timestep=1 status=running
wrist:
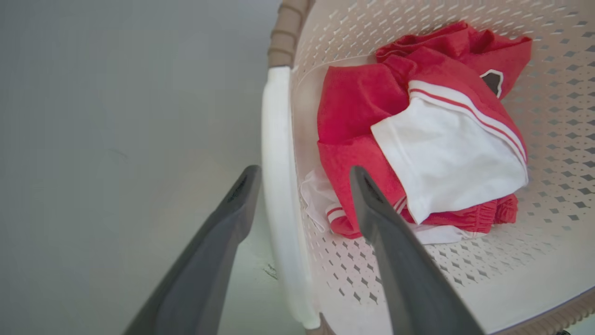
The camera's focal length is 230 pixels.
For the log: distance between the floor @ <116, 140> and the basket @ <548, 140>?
roughly 40.0 cm
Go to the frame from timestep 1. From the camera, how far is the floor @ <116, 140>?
roughly 20.0 cm
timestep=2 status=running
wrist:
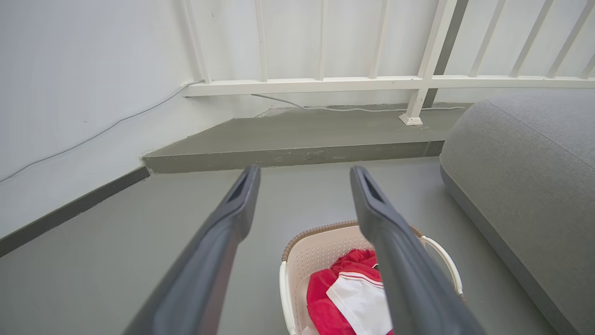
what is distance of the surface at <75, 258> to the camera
roughly 55.3 cm
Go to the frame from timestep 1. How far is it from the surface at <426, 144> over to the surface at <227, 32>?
roughly 19.3 cm
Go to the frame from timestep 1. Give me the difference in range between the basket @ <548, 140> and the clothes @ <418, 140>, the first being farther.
roughly 3.7 cm
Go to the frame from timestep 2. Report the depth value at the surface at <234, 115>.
roughly 97.4 cm
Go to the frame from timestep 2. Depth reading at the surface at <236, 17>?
roughly 79.1 cm
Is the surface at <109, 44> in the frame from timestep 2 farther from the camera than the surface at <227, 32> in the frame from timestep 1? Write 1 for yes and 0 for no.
1
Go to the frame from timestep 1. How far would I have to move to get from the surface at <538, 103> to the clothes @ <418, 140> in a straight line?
roughly 15.0 cm
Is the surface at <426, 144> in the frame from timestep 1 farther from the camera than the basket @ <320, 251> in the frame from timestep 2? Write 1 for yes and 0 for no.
0
